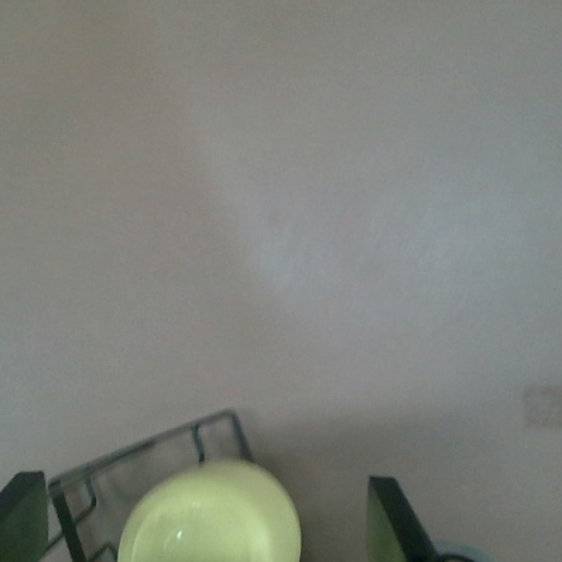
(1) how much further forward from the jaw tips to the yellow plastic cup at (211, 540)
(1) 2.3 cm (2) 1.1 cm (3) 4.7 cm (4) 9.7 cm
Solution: 3
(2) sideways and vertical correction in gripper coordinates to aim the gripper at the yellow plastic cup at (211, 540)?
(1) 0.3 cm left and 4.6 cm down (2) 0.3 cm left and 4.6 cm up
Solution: 1
